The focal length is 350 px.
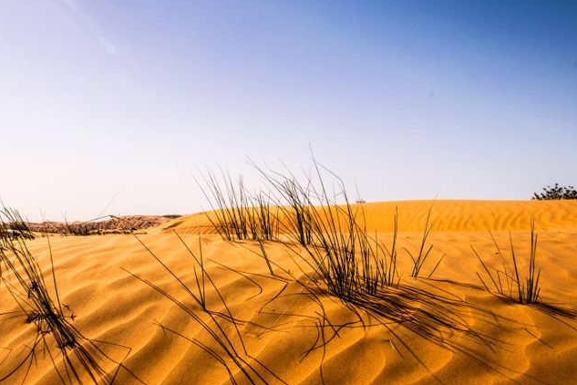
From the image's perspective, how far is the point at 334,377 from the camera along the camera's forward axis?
1316 mm

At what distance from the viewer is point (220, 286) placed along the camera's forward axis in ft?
6.94

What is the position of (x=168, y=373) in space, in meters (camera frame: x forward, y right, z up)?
(1.39, -0.50, -0.75)

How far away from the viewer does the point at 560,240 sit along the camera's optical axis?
4033 millimetres

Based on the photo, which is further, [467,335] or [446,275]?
[446,275]

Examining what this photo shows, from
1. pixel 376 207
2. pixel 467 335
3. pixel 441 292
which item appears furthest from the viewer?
pixel 376 207

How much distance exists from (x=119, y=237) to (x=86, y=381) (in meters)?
2.48

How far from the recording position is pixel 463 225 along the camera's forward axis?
10.5 m

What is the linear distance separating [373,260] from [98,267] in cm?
212

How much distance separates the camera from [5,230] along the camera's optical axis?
284cm

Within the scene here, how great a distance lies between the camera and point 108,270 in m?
2.44

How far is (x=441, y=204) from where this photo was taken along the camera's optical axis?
42.7 feet

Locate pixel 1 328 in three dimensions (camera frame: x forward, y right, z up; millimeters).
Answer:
(1753, -1477, -708)

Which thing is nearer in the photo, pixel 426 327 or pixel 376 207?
pixel 426 327

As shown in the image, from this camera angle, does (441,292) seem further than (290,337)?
Yes

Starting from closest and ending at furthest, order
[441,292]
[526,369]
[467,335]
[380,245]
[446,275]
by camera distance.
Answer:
[526,369] < [467,335] < [441,292] < [446,275] < [380,245]

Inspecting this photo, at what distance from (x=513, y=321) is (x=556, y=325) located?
7.1 inches

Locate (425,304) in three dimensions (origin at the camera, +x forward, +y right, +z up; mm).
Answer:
(1873, 755, -623)

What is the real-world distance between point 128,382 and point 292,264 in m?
1.40

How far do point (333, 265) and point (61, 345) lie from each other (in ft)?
4.78

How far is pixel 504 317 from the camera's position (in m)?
1.72

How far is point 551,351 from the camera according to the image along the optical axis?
1417 millimetres

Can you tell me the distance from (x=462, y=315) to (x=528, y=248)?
240 cm
